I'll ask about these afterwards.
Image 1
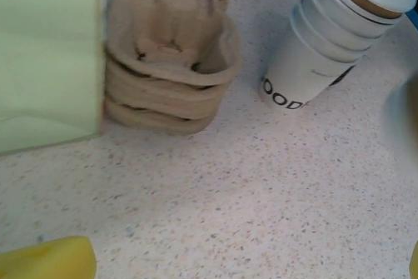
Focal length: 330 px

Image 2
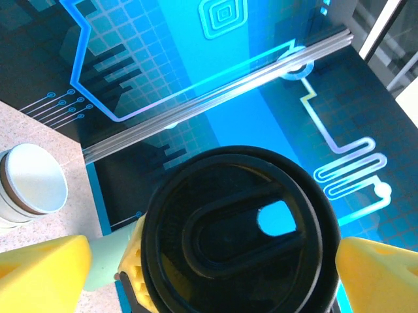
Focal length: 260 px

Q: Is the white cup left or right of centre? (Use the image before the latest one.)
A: right
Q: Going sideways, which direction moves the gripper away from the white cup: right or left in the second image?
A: right
